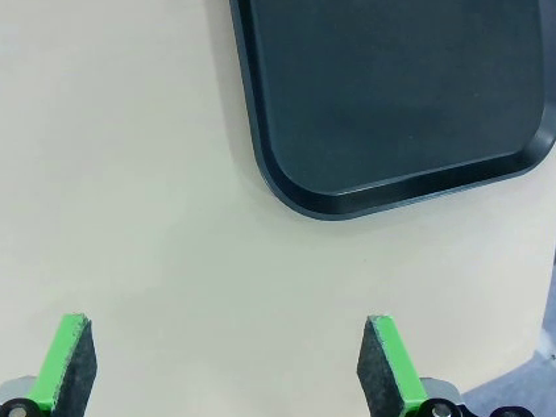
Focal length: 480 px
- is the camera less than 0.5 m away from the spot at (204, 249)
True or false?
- True.
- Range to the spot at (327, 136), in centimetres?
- Approximately 30.6 cm.
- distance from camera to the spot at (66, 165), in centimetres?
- Approximately 26.9 cm.
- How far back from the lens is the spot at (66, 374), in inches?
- Approximately 3.9 in.
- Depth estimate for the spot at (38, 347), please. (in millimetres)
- Approximately 302 mm.
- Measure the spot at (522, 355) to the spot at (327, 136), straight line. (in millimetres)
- Approximately 348 mm.
